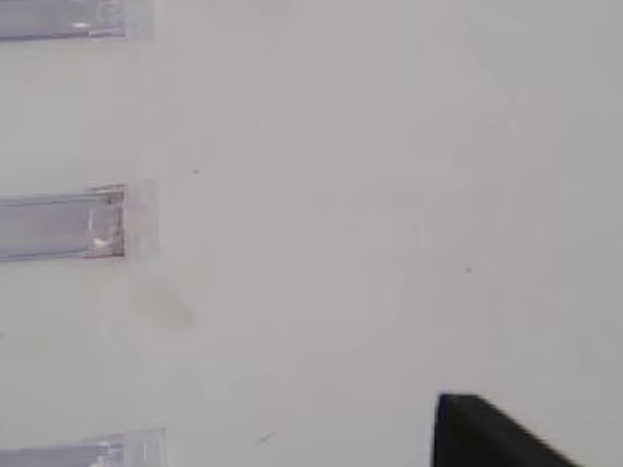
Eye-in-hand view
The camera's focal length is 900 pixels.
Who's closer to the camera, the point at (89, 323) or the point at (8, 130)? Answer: The point at (89, 323).
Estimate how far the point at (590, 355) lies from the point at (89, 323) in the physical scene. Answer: About 187 millimeters.
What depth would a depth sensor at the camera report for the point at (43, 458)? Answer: About 299 millimeters.
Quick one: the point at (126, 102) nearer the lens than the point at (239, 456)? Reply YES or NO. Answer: NO.
